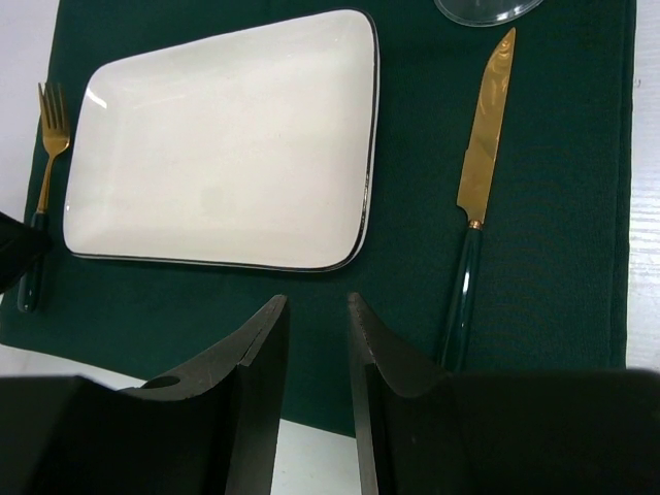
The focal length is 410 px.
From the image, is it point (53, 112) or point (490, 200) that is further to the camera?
point (53, 112)

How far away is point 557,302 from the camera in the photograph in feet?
0.635

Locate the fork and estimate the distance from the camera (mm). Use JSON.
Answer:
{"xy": [46, 144], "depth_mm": 363}

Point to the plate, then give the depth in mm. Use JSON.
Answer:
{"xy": [222, 144], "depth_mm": 285}

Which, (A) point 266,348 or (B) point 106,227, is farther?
(B) point 106,227

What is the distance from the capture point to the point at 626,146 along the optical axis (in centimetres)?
19.2

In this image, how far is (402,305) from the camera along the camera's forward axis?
22.6cm

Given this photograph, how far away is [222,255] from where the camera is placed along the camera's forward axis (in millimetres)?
251

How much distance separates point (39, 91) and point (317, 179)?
0.313 m

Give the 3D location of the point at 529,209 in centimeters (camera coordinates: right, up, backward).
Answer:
(10.0, 2.1, -20.6)

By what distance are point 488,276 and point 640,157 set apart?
9.2 cm

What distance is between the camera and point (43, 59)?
418 mm

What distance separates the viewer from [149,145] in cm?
31.4

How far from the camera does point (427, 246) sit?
225mm

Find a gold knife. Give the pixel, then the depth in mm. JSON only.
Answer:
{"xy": [483, 144], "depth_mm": 220}

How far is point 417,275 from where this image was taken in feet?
0.739

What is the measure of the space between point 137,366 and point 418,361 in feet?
0.898

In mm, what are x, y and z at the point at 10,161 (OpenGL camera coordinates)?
(-331, 92, -415)

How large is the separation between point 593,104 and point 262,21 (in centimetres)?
22.4

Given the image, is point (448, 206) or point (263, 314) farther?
point (448, 206)
